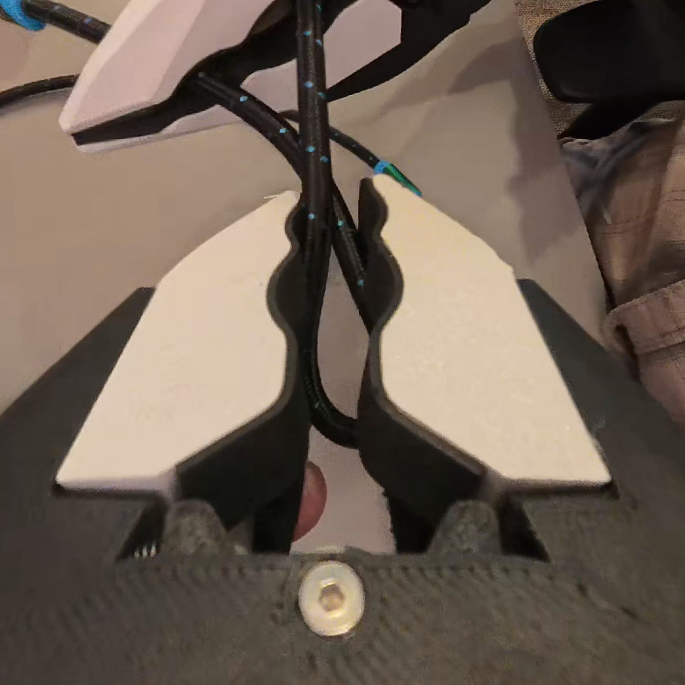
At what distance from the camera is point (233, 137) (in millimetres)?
312

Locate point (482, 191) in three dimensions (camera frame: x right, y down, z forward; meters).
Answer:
(0.099, -0.109, 0.359)

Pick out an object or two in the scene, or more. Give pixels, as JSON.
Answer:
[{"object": "braided cable", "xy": [317, 277]}]

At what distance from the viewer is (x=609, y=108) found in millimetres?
510

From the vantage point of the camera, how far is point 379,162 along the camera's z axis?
0.920ft

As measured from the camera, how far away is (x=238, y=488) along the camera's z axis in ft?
0.242

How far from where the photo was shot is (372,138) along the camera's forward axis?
0.339 meters

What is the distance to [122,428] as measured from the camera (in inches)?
2.83

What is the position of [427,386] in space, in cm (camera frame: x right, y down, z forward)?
(1.2, 0.5, 7.7)

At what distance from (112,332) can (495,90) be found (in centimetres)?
37.5

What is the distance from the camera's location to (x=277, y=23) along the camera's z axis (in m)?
0.136

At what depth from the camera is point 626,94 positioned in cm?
36.7

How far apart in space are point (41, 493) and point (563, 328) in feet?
0.246
